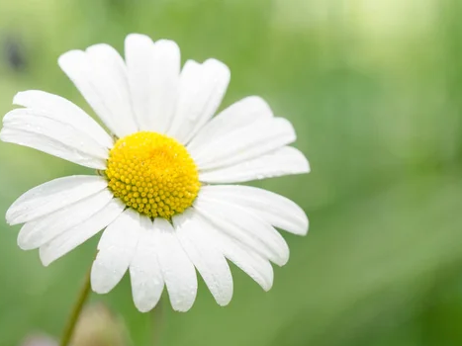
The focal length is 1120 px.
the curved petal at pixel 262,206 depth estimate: 0.163 meters
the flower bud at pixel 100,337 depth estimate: 0.193 meters
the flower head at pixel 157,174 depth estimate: 0.161 meters
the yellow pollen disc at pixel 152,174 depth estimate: 0.161 meters
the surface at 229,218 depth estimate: 0.161 meters
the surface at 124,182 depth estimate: 0.161 meters
